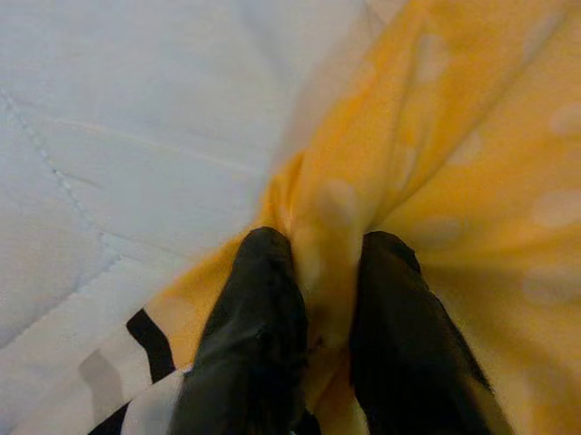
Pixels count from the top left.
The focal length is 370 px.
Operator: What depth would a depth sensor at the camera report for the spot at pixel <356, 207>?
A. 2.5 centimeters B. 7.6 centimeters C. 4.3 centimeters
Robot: B. 7.6 centimeters
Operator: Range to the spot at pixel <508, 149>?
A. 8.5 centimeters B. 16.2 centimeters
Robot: A. 8.5 centimeters
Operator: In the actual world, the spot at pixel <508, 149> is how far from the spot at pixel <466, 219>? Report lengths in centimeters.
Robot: 1.9 centimeters
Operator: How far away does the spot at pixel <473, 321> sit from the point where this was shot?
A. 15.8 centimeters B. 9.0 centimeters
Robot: B. 9.0 centimeters
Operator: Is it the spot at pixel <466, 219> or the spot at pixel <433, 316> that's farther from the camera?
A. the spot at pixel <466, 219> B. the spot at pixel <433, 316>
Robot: A. the spot at pixel <466, 219>
